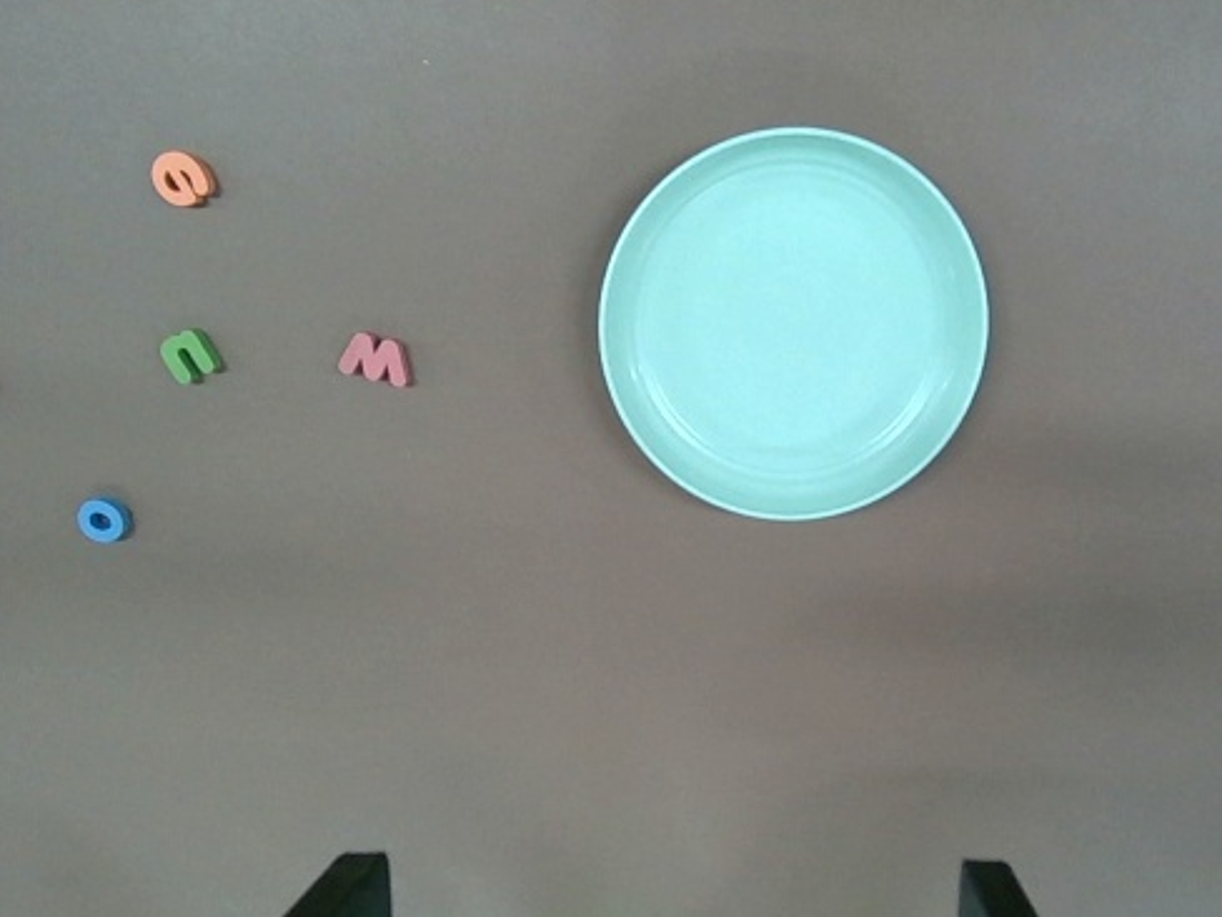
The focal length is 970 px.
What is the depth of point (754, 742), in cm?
60.6
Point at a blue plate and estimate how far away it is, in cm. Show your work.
Pixel: (795, 289)
Edges: (599, 323), (987, 323)
Size in the image = 987 - 599 = 388 px
True size ≈ 19.8 cm
Depth = focal length * true size / size in the image = 970 * 19.8 / 388 = 49.5 cm
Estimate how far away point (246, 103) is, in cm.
47.3
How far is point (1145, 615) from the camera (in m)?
0.580
